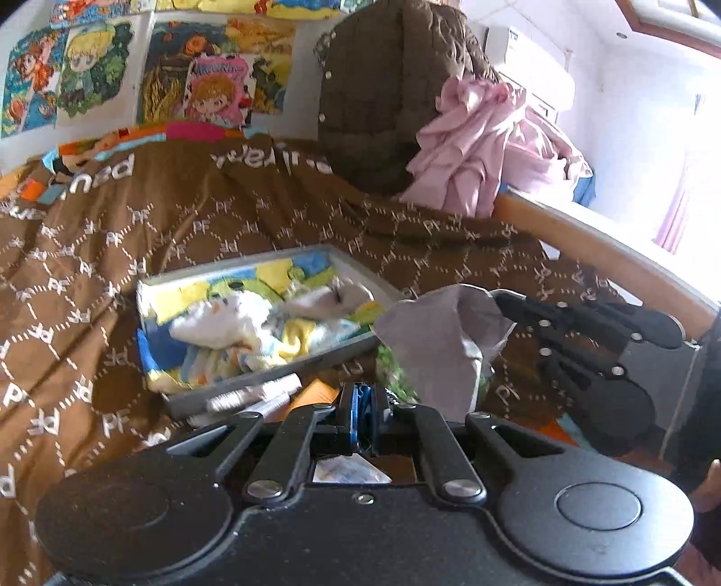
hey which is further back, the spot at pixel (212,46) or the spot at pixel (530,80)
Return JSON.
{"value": "spot at pixel (530,80)"}
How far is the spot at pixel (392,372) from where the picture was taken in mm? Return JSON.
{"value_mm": 348}
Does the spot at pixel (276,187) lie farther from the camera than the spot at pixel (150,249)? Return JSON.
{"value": true}
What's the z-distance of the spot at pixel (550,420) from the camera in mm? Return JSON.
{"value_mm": 334}
